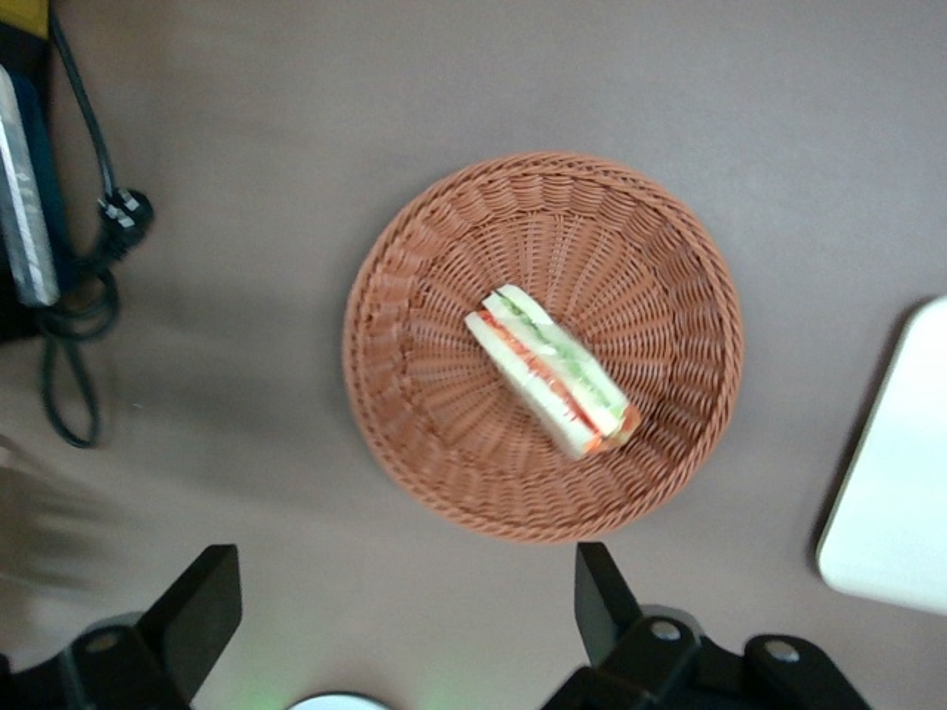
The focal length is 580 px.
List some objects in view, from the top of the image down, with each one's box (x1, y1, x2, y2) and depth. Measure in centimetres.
1. black power cord: [37, 7, 154, 448]; 43.7 cm
2. brown wicker basket: [343, 154, 743, 541]; 44.4 cm
3. sandwich: [465, 284, 641, 460]; 35.9 cm

